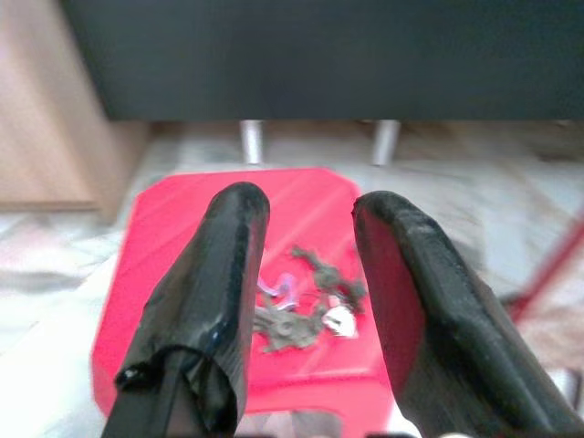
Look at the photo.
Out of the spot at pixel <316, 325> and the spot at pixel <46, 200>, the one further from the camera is the spot at pixel <46, 200>.
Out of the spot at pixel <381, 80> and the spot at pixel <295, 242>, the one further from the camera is the spot at pixel <381, 80>.
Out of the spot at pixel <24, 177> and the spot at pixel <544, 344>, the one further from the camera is the spot at pixel <24, 177>.
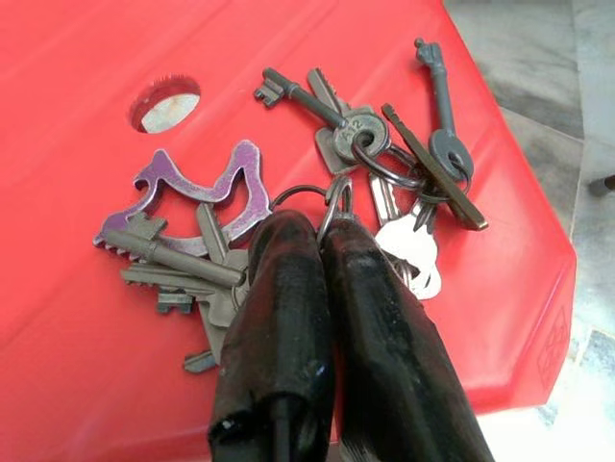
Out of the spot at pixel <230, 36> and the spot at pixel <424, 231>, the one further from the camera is the spot at pixel <230, 36>.
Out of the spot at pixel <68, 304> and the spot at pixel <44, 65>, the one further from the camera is the spot at pixel <44, 65>.
